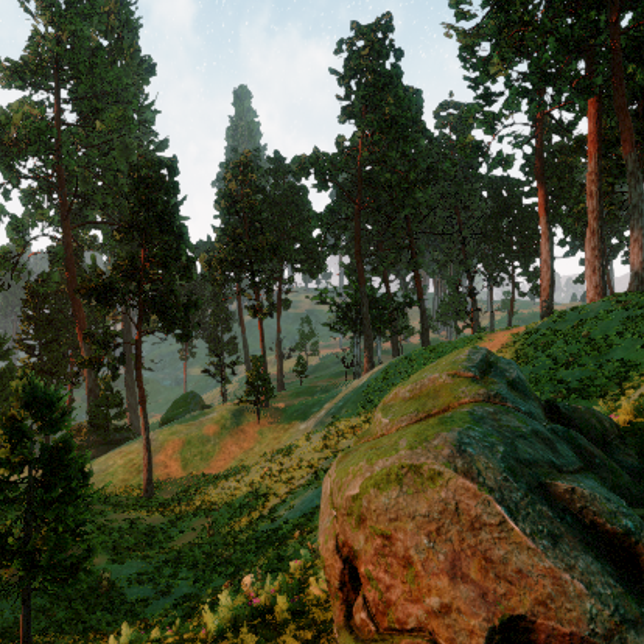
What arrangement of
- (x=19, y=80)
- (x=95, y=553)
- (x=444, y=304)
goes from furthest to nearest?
1. (x=444, y=304)
2. (x=19, y=80)
3. (x=95, y=553)

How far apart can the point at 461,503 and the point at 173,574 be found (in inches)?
812

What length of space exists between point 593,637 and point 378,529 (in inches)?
60.2

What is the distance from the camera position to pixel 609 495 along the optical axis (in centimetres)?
423

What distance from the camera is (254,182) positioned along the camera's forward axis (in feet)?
151

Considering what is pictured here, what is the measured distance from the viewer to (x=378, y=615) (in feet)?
13.5

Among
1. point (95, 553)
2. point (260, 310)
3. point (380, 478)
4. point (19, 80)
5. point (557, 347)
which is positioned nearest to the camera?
point (380, 478)

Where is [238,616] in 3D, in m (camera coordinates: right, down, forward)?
(-1.08, 3.70, 6.31)

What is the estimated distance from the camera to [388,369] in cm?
3904

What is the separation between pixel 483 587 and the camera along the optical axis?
3.64 m

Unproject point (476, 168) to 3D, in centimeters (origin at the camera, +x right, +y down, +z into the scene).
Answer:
(1452, -1480, 4907)

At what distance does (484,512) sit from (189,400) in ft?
190

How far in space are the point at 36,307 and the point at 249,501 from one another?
44.7 m

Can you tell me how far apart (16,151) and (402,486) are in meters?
57.9

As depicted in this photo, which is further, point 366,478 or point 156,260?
point 156,260

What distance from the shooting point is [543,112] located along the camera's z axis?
4630cm

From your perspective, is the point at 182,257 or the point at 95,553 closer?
the point at 95,553

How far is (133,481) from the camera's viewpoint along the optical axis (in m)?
36.6

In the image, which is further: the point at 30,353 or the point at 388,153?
the point at 30,353

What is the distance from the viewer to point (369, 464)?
4.54 m

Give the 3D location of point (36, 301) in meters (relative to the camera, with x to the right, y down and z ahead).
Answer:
(-35.34, -2.66, 57.91)

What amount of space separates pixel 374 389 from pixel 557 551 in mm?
34343

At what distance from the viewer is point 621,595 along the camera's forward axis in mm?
3488
